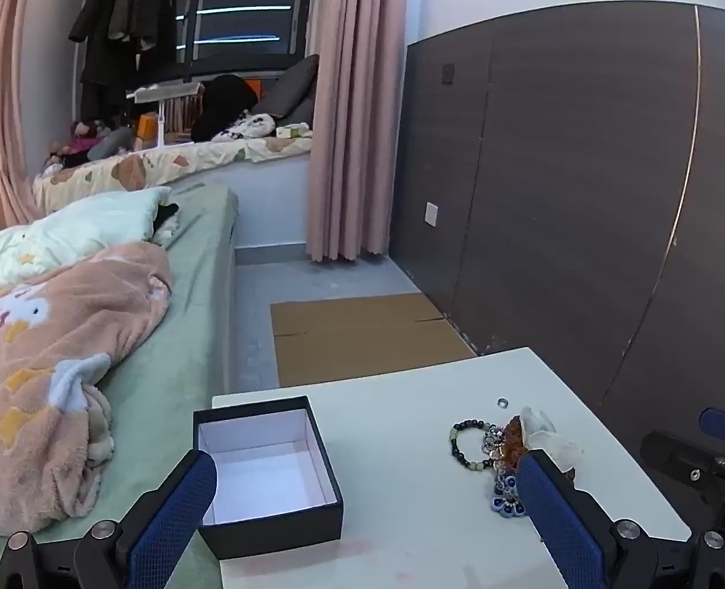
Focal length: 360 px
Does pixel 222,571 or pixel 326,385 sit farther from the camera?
pixel 326,385
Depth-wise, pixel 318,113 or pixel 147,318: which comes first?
pixel 147,318
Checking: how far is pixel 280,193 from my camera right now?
around 1702 mm
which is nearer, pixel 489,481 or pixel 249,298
pixel 489,481
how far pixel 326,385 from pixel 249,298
around 1178 mm
